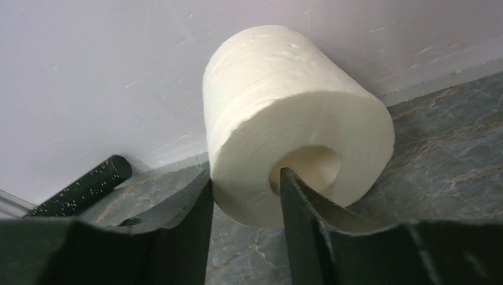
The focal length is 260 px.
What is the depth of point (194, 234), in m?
0.093
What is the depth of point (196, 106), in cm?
27.2
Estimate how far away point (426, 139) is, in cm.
16.7
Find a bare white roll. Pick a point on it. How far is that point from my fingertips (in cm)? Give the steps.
Where the fingertips would meet: at (248, 173), depth ≈ 14.9 cm
Bare white roll: at (294, 117), depth ≈ 11.6 cm
Forward = object depth − fingertip depth = 11.6 − 14.9 = -3.3 cm
Right of the fingertips ≈ 2.1 cm
Down from the fingertips ≈ -2.9 cm
Distance = √(forward² + right² + down²) = √((-3.3)² + 2.1² + (-2.9)²) = 4.9 cm
